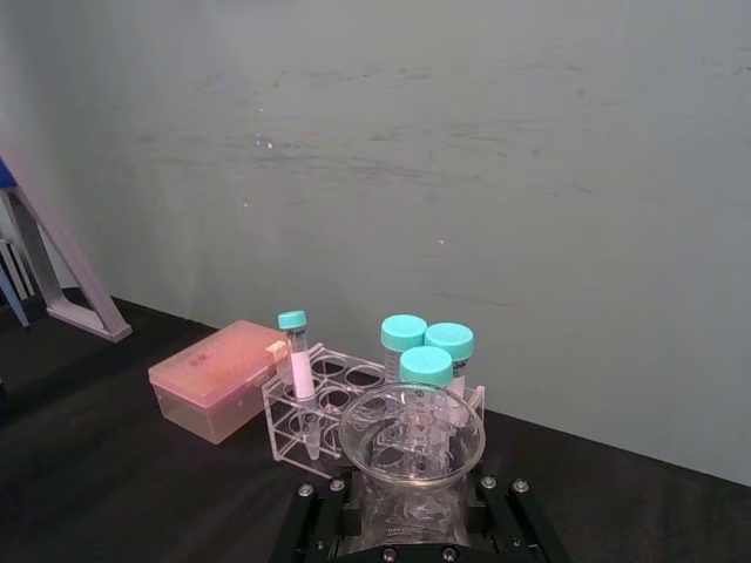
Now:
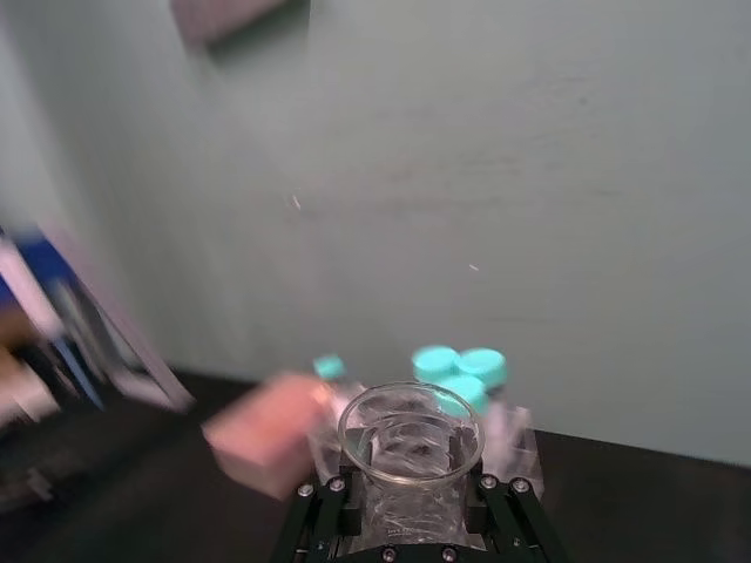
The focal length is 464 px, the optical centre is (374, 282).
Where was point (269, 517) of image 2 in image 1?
[208, 464]
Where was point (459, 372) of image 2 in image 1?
[428, 343]
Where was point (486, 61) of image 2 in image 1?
[492, 32]
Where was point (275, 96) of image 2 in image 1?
[263, 26]
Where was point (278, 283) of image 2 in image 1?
[238, 227]
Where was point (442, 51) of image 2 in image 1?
[450, 11]
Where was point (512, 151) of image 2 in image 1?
[501, 131]
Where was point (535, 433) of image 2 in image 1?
[485, 412]
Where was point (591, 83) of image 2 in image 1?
[592, 76]
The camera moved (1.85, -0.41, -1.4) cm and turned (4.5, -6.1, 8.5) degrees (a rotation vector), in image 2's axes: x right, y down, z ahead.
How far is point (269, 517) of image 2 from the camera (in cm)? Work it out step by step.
In image 1: (208, 464)
Lens distortion: small
Without the rotation = (208, 464) rotated by (-4.5, 6.1, -8.5) degrees = (288, 521)
Disparity in x = 288 - 269 = 19 px
Pixels from centre = 288 - 374 = -86 px
Depth = (focal length × move right - pixels from centre × move ahead) / disparity = (464 × 1.85 - (-86) × (-1.4)) / 19 = (858.4 - 120.4) / 19 = 738 / 19 = 38.8 cm
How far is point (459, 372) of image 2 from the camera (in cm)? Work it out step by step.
In image 1: (428, 343)
Lens distortion: small
Without the rotation = (428, 343) rotated by (-4.5, 6.1, -8.5) degrees = (491, 369)
Disparity in x = 491 - 459 = 32 px
Pixels from centre = 491 - 374 = 117 px
Depth = (focal length × move right - pixels from centre × move ahead) / disparity = (464 × 1.85 - 117 × (-1.4)) / 32 = (858.4 - (-163.8)) / 32 = 1022.2 / 32 = 31.9 cm
